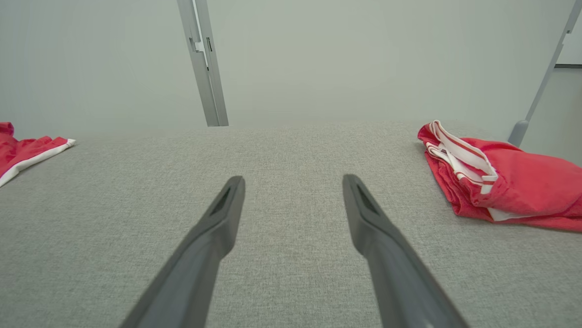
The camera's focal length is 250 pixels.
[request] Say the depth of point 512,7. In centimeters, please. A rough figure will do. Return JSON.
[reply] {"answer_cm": 61}
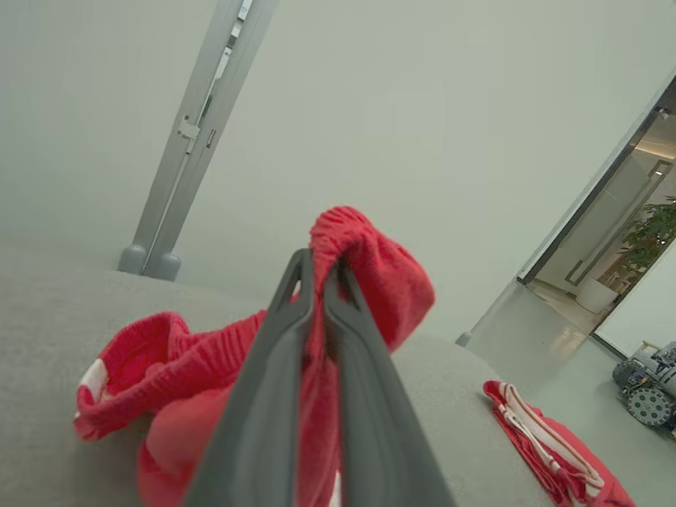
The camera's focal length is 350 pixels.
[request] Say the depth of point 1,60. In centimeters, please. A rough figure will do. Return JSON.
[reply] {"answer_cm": 41}
